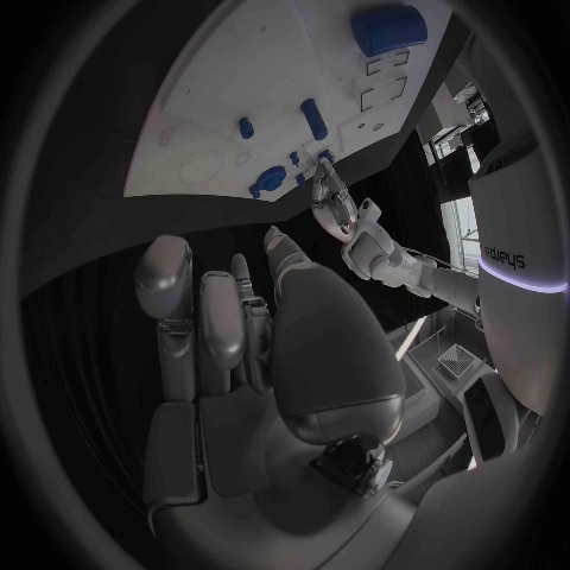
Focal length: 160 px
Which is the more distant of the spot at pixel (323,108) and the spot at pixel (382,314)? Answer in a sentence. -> That would be the spot at pixel (382,314).
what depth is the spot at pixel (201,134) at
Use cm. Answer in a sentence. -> I'd estimate 12.4 cm.
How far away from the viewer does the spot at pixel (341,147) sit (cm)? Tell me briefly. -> 27.5 cm.
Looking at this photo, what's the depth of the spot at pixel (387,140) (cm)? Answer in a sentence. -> I'd say 30.1 cm.
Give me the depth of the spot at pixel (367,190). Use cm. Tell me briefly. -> Somewhere near 119.6 cm.
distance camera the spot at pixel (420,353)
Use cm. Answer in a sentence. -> Its depth is about 185.7 cm.
